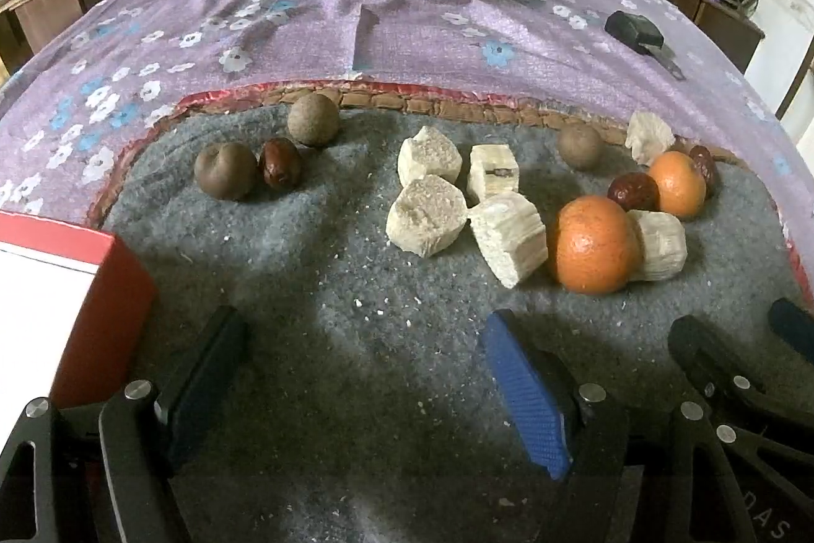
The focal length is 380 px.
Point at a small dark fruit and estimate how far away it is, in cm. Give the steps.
Position in the image: (280, 162)
Edge pixels: (258, 163), (301, 163)
Size in the image = 301 − 258 = 43 px
Physical size ≈ 1.7 cm
Distance from the camera = focal length × physical size ÷ size in the image = 380 × 1.7 ÷ 43 = 15.0 cm
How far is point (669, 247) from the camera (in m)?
0.107
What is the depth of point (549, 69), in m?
0.207
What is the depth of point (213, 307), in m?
0.120
